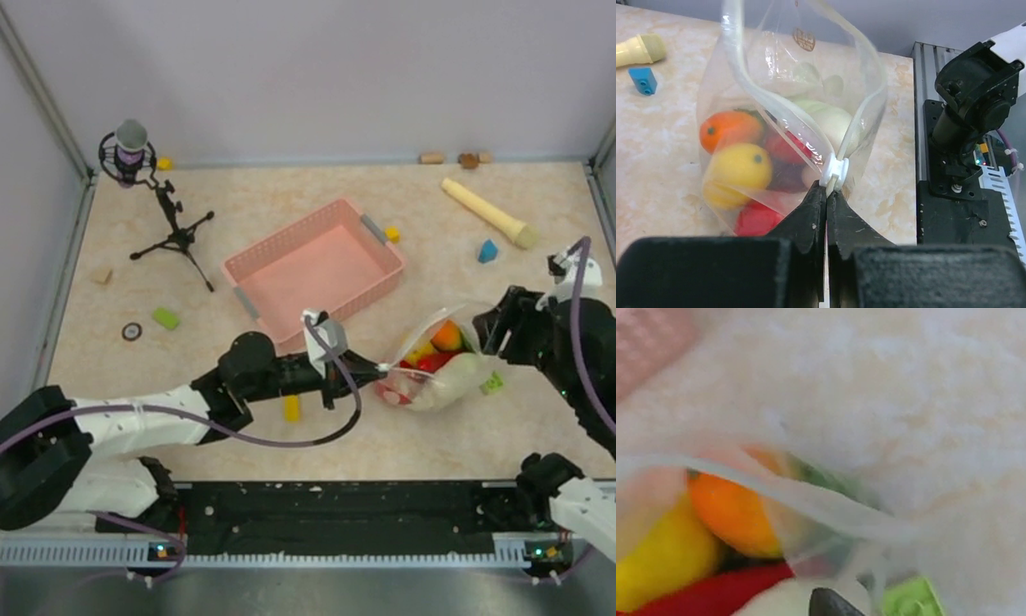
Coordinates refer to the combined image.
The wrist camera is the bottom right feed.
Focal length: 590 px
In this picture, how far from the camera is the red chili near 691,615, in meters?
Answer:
Approximately 0.276m.
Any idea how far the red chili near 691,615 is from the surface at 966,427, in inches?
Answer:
It comes to 8.4in.
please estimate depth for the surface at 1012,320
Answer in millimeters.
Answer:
Estimated at 406mm.
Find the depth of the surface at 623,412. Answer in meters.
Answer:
Its depth is about 0.433m.
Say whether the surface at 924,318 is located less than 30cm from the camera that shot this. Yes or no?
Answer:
No
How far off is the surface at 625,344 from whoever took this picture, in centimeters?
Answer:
Depth: 38.2cm.
